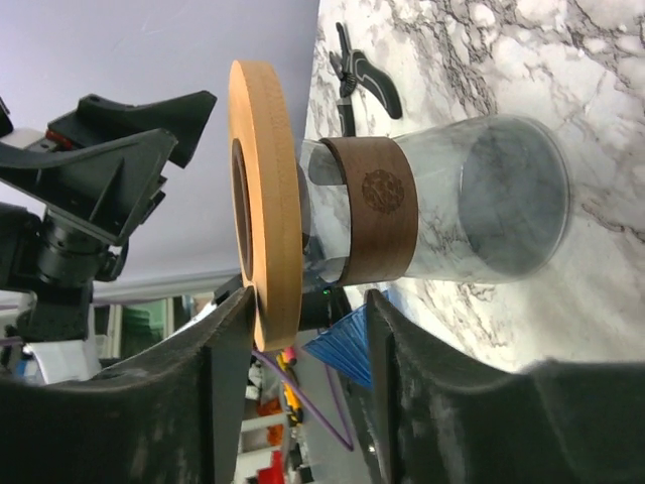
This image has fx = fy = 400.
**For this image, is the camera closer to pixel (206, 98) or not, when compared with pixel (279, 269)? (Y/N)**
N

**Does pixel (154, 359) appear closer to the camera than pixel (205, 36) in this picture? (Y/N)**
Y

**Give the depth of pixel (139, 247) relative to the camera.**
76.1 cm.

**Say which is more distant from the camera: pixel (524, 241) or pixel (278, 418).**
I think pixel (278, 418).

